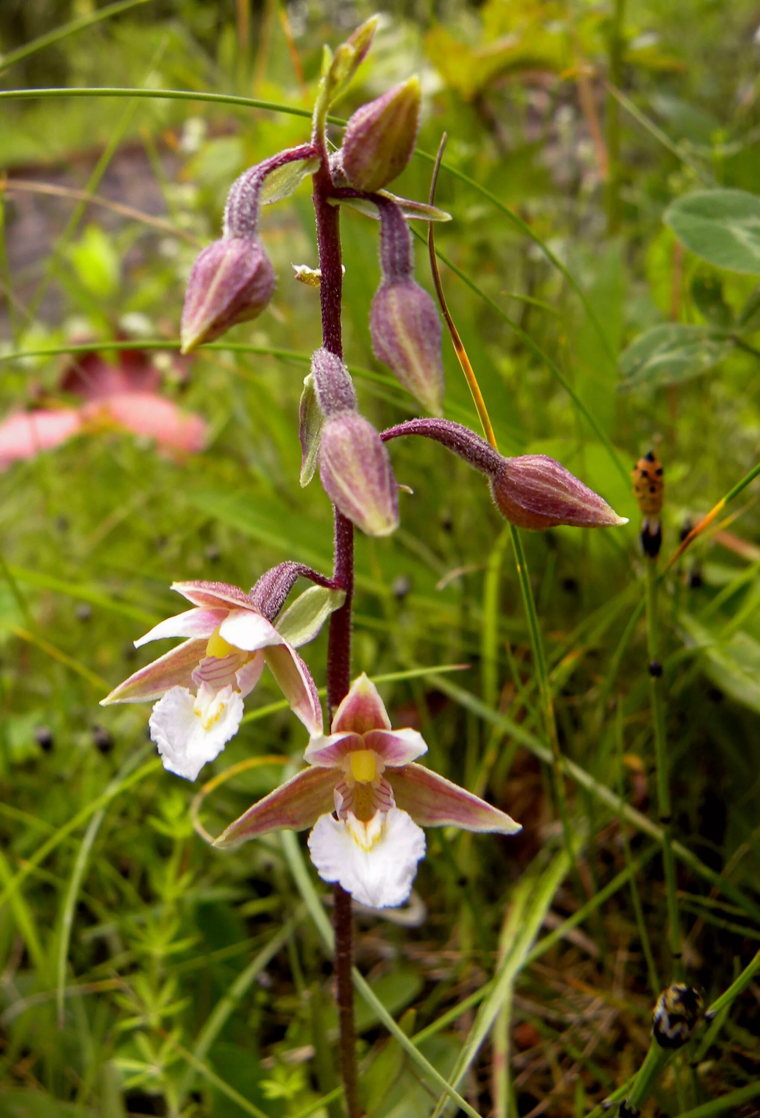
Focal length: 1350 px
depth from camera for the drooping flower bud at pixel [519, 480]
approximately 16.5 cm
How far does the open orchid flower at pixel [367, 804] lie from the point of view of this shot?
approximately 16.8 cm
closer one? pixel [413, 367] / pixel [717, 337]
pixel [413, 367]
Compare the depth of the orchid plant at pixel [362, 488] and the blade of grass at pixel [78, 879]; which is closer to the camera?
the orchid plant
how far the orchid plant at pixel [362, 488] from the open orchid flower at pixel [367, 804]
approximately 4.2 cm
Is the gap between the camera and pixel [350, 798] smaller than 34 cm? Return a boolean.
true
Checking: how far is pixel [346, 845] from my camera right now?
approximately 16.3 cm
